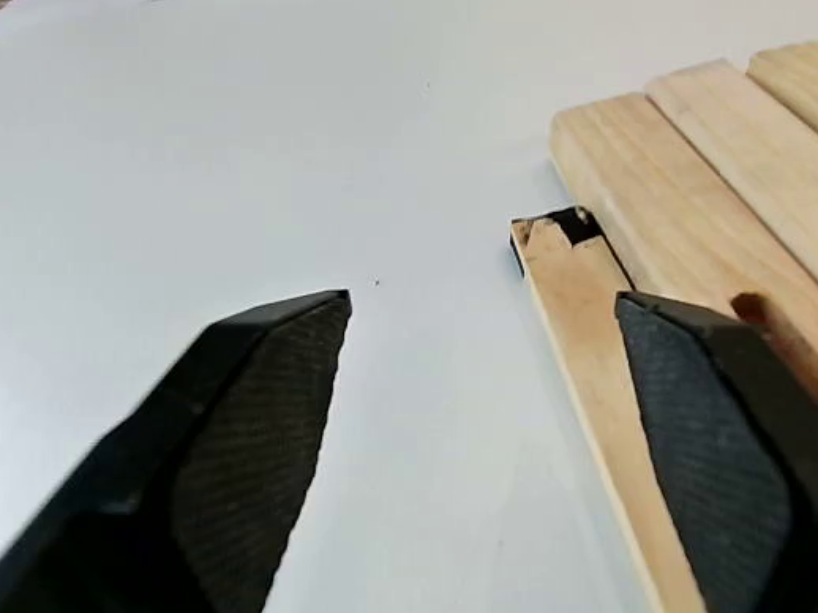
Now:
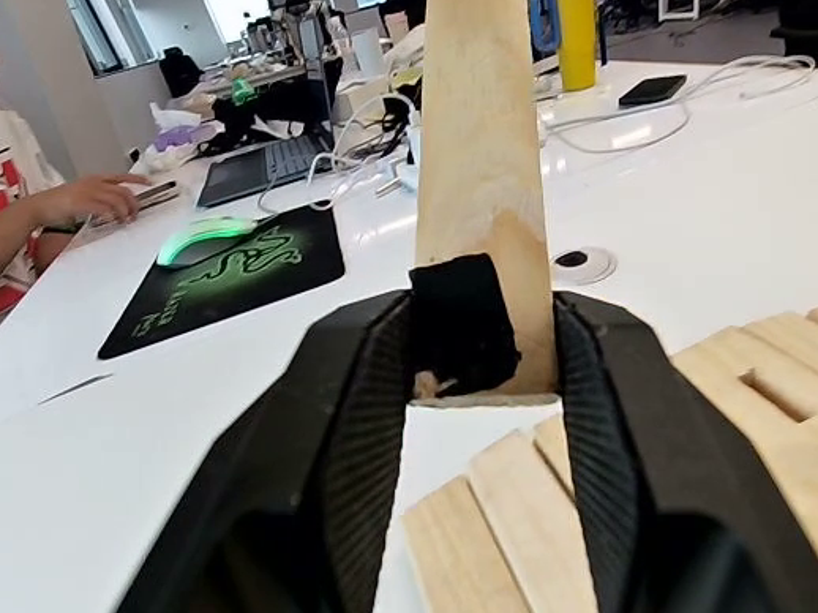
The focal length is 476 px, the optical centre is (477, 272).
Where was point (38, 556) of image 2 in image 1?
[104, 127]
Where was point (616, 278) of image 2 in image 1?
out of view
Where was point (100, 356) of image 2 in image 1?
out of view
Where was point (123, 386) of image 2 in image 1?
[195, 9]
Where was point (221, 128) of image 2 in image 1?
out of view
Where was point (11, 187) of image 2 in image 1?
out of view
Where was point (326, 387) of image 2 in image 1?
on the gripper
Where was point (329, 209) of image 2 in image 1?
out of view
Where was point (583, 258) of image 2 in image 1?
out of view
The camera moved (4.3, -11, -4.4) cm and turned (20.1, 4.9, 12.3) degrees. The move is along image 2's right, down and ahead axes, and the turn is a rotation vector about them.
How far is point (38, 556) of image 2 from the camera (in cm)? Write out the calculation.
In image 1: (104, 127)
Lens distortion: small
With the camera's turn undone = (104, 127) rotated by (-20.1, -4.9, -12.3) degrees = (34, 384)
Shift in y = 384 − 556 = -172 px
Pixels from centre = 384 − 272 = 112 px
Depth = (focal length × move down − pixels from centre × move ahead) / shift = (476 × (-11) − 112 × (-4.4)) / (-172) = (-5236 − (-492.8)) / (-172) = -4743.2 / (-172) = 27.6 cm
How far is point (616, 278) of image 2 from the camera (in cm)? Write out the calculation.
In image 1: out of view, so can't triangulate
Depth by eye ≈ 38.3 cm
